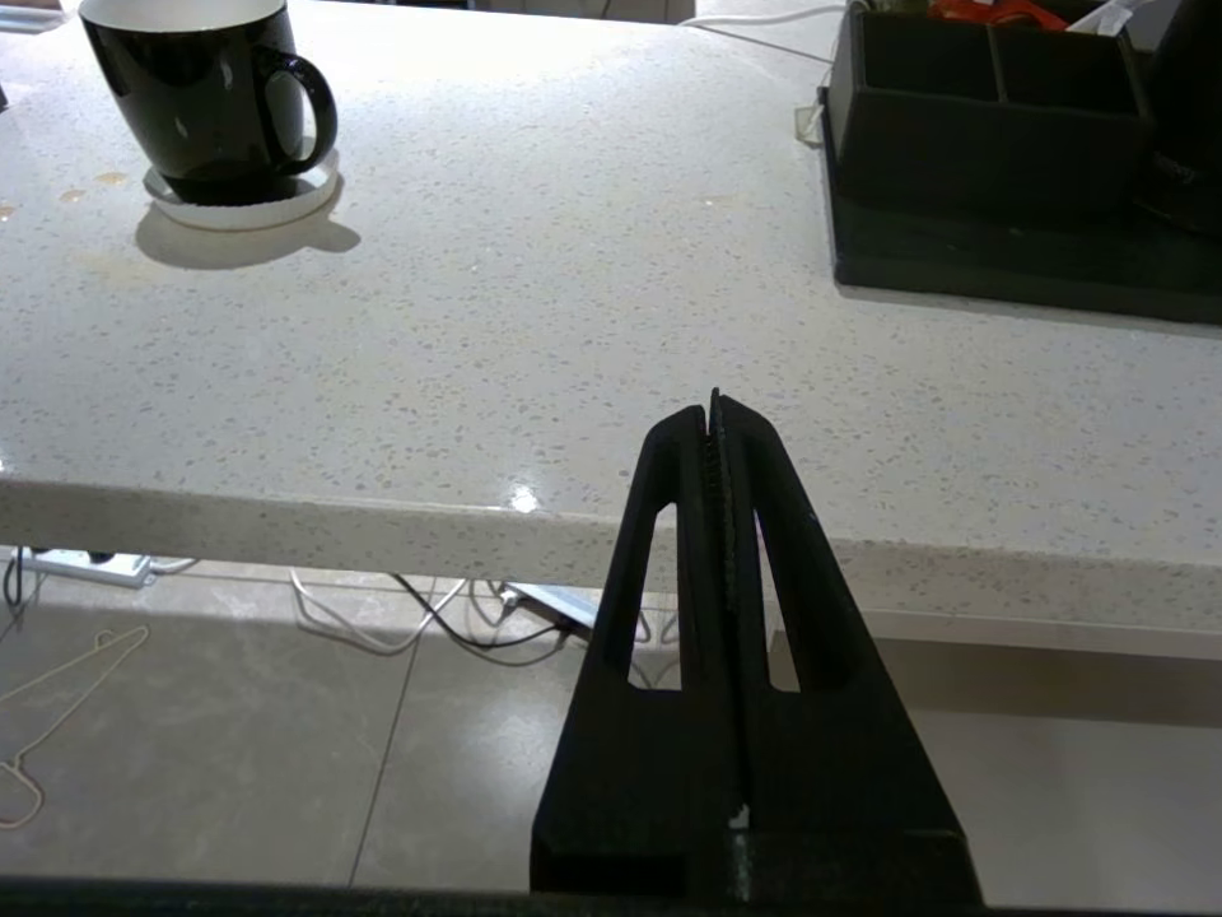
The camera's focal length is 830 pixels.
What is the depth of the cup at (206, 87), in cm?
39.7
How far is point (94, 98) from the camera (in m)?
0.50
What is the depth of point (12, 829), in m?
1.03
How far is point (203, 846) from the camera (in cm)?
101.5
